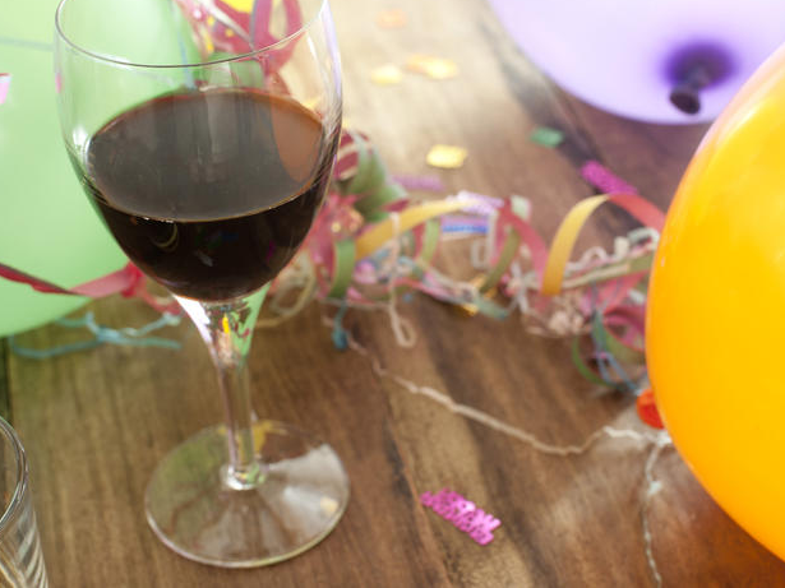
The span of the pink foil confetti at (462,514) from edge to edge is 0.8 cm.
Of the glass of red wine at (213,203) and the pink foil confetti at (462,514), the lower depth value goes to the glass of red wine.
